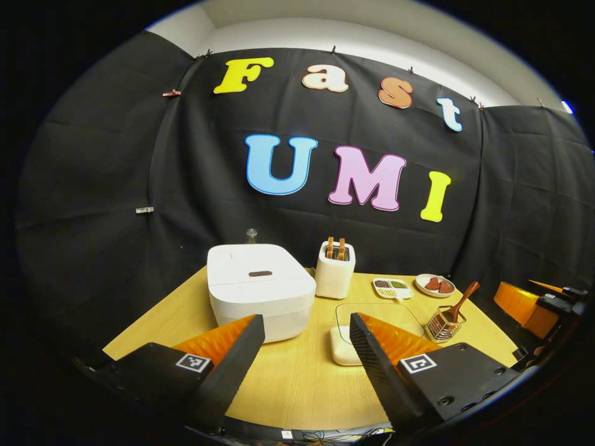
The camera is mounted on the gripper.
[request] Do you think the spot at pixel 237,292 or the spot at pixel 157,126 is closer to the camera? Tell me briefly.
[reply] The closer one is the spot at pixel 237,292.
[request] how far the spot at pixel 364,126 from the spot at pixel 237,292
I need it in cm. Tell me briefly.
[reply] Roughly 90.7 cm in a straight line.
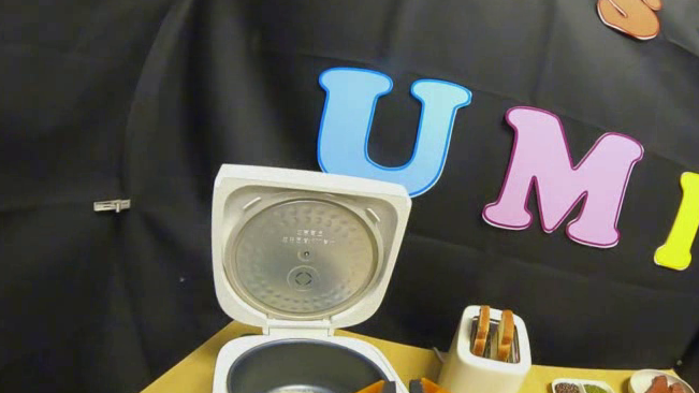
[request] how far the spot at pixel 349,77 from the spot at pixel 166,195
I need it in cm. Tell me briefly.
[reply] Roughly 54.7 cm in a straight line.
